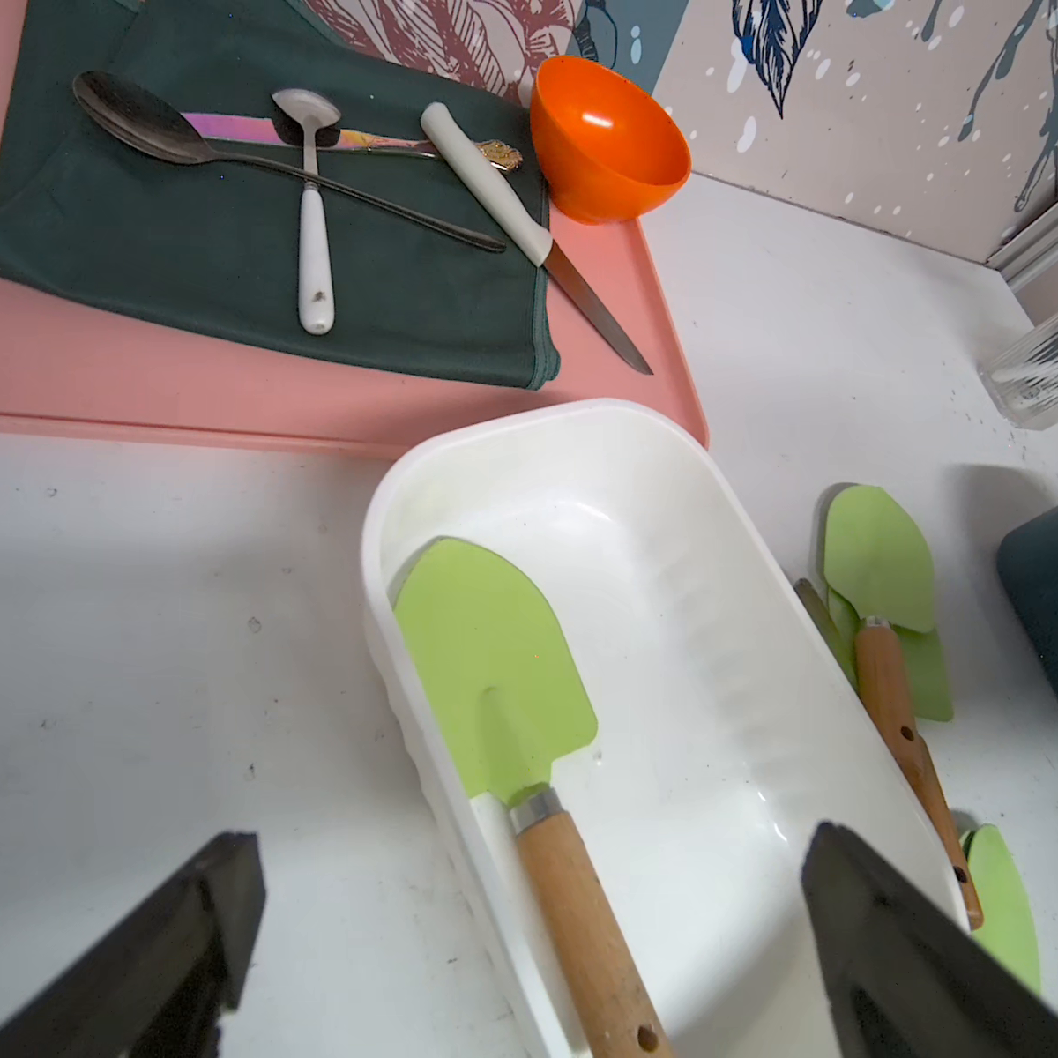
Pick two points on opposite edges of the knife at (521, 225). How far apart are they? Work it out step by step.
Actual size ≈ 20.0 cm
Endpoints: (425, 109), (645, 374)
Apparent size = sqrt((645 - 425)^2 + (374 - 109)^2) = 344 px
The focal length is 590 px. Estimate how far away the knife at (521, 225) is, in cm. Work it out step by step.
Distance = focal length * actual size / apparent size = 590 * 20.0 / 344 = 34.3 cm
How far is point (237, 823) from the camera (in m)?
0.19
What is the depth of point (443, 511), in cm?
25.1
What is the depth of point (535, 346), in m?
0.32
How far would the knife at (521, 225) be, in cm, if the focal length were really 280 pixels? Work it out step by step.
Distance = focal length * actual size / apparent size = 280 * 20.0 / 344 = 16.3 cm
